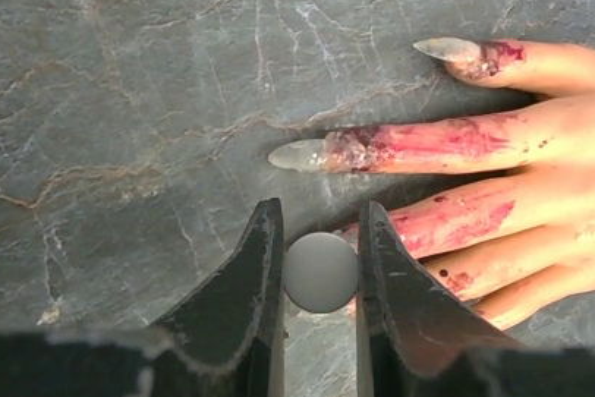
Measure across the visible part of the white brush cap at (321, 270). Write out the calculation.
Physical span ~ 1.6 cm
Edge pixels: (321, 232), (321, 314)
Span in the image = 314 - 232 = 82 px
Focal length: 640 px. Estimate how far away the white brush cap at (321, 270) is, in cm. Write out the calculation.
Depth = focal length * physical span / span in the image = 640 * 1.6 / 82 = 12.5 cm
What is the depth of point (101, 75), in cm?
15.5
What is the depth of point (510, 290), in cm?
20.5
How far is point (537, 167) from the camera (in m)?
0.201
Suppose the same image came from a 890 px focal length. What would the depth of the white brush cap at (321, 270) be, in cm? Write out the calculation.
Depth = focal length * physical span / span in the image = 890 * 1.6 / 82 = 17.4 cm
